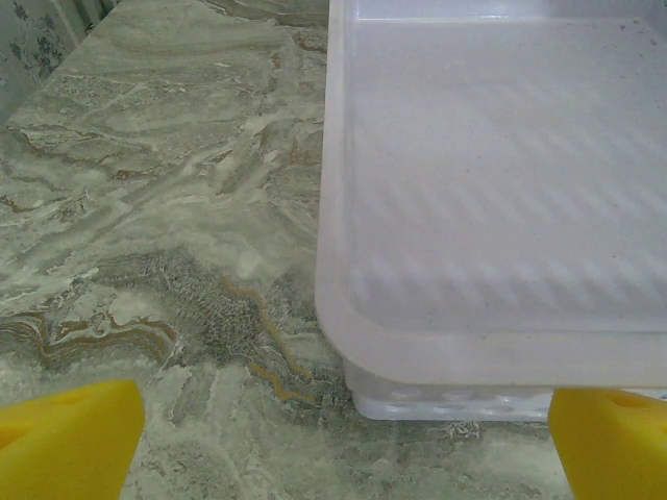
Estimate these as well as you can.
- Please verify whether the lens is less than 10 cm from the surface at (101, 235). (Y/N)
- N
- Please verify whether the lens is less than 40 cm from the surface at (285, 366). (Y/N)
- Y
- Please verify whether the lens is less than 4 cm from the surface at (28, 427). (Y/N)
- N
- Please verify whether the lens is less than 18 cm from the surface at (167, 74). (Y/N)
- N
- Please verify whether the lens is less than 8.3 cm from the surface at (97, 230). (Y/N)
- N
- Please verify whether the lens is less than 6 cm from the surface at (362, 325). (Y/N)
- N
